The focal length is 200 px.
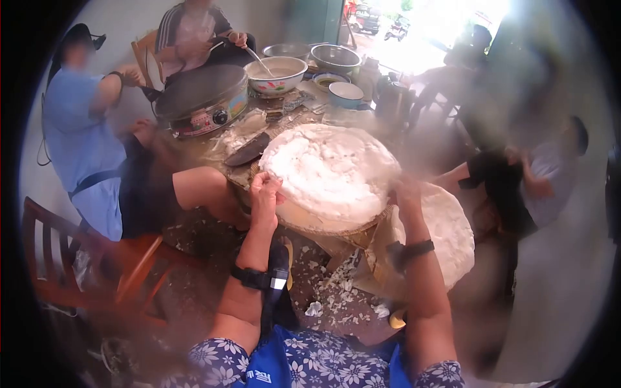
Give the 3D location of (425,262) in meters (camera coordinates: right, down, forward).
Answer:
(0.202, 0.134, 0.325)

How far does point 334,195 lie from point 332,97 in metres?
0.520

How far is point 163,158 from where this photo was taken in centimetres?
64.4

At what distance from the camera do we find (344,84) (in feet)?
2.400

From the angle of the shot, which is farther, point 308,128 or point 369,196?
point 308,128

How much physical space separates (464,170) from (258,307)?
3.500 feet

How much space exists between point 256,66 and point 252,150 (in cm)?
53.8

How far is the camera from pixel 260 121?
62.7 centimetres

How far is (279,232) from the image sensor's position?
904 mm

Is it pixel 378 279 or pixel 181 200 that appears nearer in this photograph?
pixel 181 200

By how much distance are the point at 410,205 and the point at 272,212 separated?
0.281 metres

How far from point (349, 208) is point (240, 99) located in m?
0.536

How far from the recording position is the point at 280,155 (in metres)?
0.483

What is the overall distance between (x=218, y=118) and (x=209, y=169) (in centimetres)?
19.4

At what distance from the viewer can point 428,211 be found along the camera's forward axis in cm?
59.5

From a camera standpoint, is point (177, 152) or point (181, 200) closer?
point (181, 200)

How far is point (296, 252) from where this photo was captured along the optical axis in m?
0.883

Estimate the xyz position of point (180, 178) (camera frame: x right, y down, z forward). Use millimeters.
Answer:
(-364, -39, 421)

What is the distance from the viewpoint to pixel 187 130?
0.525m

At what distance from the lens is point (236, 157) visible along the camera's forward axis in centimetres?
53.9

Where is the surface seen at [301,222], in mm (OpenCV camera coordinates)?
(-42, 67, 449)
